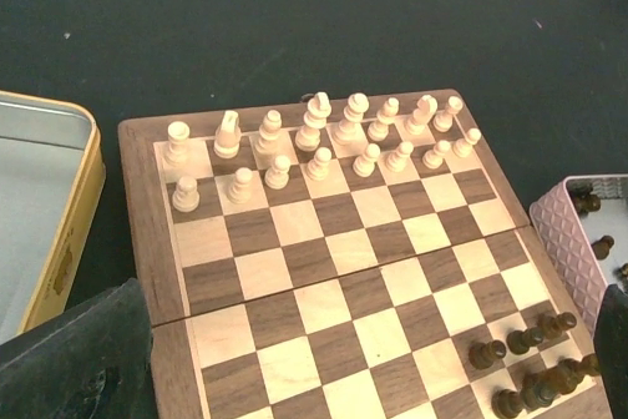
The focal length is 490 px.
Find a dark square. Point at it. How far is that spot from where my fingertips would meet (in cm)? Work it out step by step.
Where the fingertips would meet: at (375, 317), depth ≈ 9.6 cm
Dark square: at (233, 380), depth ≈ 26.5 cm
Ahead = object depth - fingertip depth = 26.5 - 9.6 = 16.9 cm
Right of the fingertips ≈ -7.6 cm
Down from the fingertips ≈ 9.4 cm
Distance = sqrt(ahead^2 + right^2 + down^2) = sqrt(16.9^2 + (-7.6)^2 + 9.4^2) = 20.8 cm
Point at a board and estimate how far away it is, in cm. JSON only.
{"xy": [224, 257], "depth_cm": 30.1}
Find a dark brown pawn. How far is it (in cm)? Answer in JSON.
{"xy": [485, 356], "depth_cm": 30.5}
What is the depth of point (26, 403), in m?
0.063
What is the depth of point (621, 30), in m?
0.685
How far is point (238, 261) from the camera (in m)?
0.302
